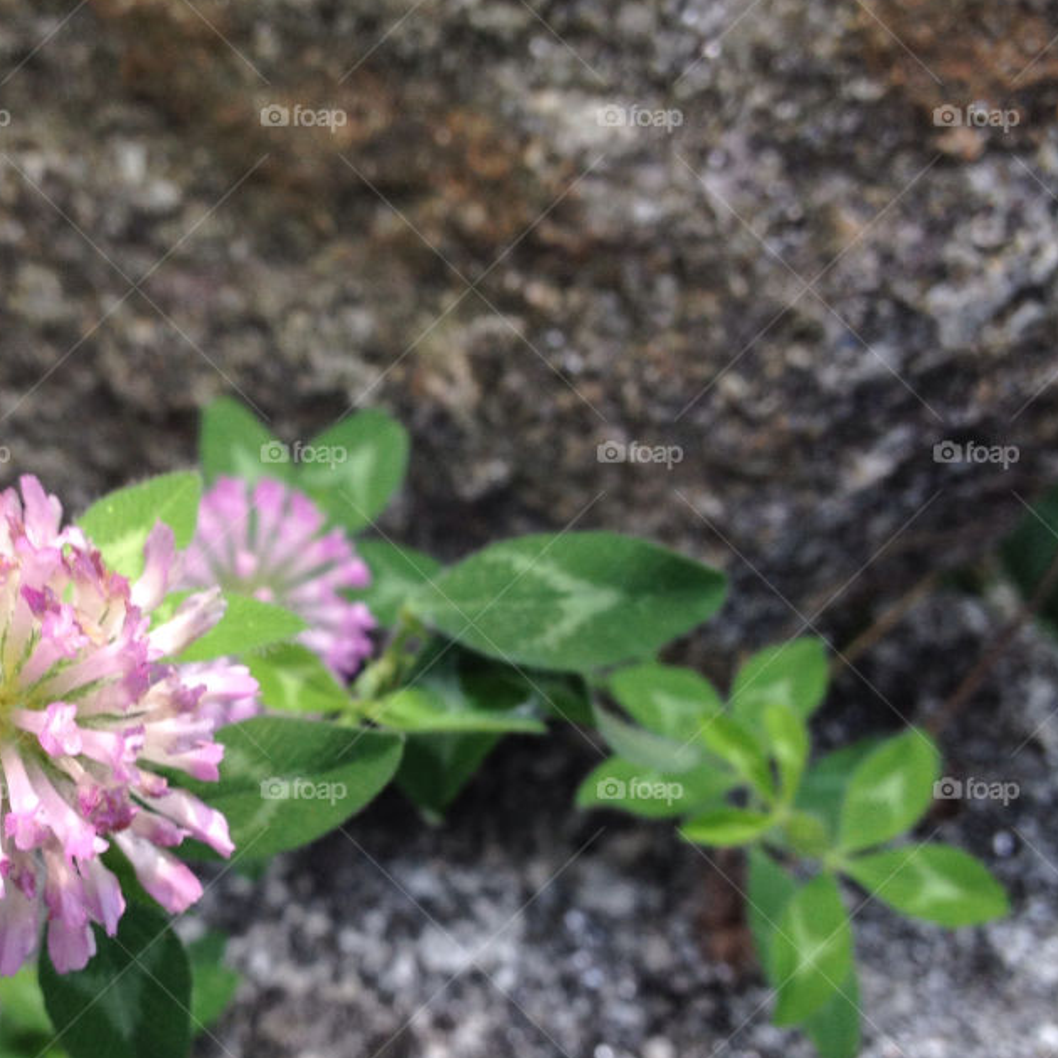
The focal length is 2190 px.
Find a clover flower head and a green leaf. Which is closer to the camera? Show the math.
Clover flower head: pixel (7, 722), depth ≈ 11.8 cm
Green leaf: pixel (571, 599), depth ≈ 14.4 cm
Depths: 11.8 < 14.4
Answer: clover flower head
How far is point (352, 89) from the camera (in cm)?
15.8
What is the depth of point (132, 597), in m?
0.12
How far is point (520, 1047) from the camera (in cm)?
16.2
